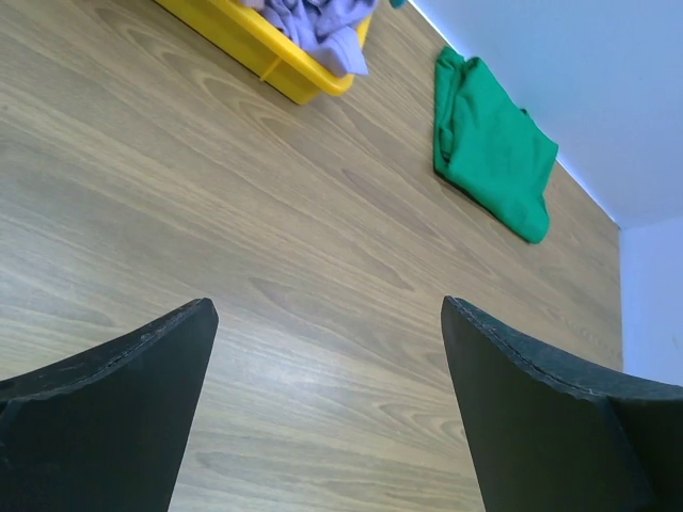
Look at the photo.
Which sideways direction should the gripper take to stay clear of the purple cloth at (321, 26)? right
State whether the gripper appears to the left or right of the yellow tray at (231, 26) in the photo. right
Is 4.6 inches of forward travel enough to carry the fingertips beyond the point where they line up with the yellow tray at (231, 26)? no
